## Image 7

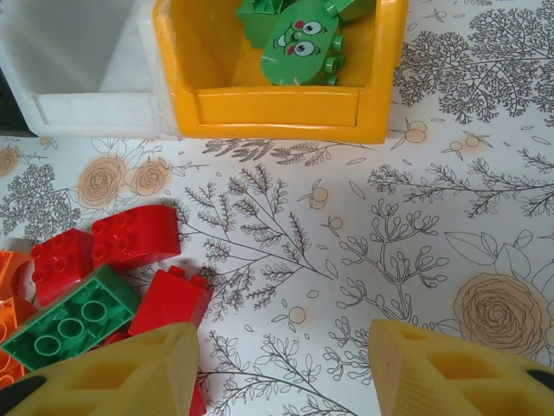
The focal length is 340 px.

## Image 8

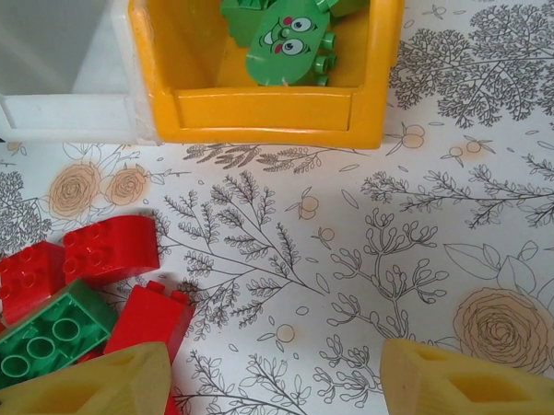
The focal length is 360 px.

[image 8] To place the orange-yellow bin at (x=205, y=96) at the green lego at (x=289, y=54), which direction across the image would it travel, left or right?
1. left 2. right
2. right
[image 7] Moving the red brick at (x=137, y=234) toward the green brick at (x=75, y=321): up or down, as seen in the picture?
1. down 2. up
1. down
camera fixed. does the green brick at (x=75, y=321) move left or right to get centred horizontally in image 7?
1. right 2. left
1. right
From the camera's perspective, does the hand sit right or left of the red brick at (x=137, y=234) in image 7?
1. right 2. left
1. right
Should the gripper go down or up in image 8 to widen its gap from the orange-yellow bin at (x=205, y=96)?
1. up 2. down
2. down
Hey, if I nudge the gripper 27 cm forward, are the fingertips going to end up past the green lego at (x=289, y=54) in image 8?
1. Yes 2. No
1. Yes
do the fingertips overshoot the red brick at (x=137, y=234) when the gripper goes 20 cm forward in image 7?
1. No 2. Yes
2. Yes
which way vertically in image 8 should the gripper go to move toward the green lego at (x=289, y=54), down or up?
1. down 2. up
2. up
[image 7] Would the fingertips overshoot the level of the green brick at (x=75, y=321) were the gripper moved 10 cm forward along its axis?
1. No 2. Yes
2. Yes
